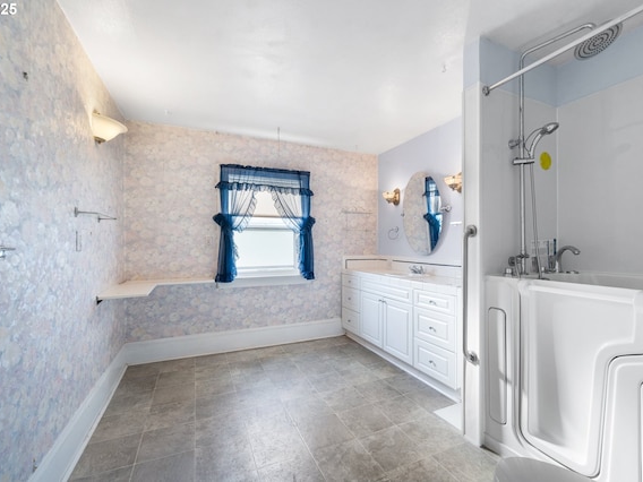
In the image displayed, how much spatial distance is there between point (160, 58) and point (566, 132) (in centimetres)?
297

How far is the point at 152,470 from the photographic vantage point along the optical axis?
5.34 ft

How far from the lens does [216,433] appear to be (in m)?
1.94

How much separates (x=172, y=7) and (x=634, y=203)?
9.77 feet

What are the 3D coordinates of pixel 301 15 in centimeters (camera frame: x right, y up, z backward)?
(-11, 128, -164)

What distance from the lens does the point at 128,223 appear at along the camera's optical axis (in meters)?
3.07

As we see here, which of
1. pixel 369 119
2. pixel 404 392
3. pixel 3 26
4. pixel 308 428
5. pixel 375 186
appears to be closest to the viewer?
pixel 3 26

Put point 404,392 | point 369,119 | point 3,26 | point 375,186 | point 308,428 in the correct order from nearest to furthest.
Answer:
1. point 3,26
2. point 308,428
3. point 404,392
4. point 369,119
5. point 375,186

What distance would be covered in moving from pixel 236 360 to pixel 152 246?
152 centimetres

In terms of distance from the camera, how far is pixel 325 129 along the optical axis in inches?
128

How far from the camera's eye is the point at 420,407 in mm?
2202

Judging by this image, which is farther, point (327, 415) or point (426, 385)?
point (426, 385)

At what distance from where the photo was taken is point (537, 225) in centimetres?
203

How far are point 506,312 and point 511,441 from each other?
2.42 ft

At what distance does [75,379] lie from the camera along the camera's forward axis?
1791 mm

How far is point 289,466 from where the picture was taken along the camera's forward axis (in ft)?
5.37

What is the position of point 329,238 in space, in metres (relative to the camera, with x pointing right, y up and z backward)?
(0.12, 0.04, -3.88)

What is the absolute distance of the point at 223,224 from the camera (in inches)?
130

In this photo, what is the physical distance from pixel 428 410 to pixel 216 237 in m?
2.71

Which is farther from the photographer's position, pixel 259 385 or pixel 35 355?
pixel 259 385

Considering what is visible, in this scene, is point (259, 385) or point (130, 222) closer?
point (259, 385)

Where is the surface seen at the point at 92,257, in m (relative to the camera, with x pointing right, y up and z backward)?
(-1.65, -0.12, -2.12)

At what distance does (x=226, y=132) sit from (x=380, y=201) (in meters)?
2.20
